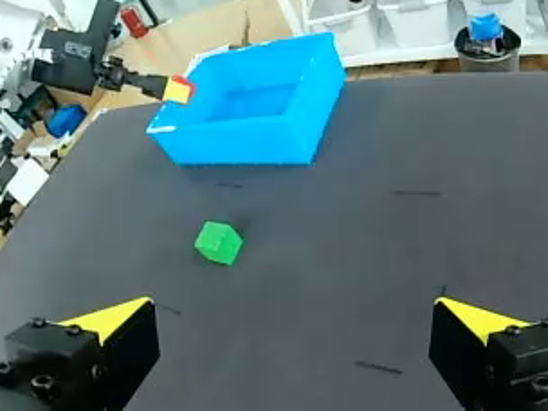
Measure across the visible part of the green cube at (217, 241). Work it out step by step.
Physical span ≈ 4.3 cm
Endpoints: (199, 234), (239, 250)
Apparent span = √((239 − 199)² + (250 − 234)²) = 43 px
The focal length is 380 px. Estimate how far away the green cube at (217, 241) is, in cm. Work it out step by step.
Distance from the camera = focal length × physical span / apparent span = 380 × 4.3 / 43 = 38.0 cm
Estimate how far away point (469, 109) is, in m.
0.386
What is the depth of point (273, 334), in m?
0.298
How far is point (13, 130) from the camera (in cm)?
292.3
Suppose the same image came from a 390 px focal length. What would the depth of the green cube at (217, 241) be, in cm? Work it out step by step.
Distance from the camera = focal length × physical span / apparent span = 390 × 4.3 / 43 = 39.0 cm
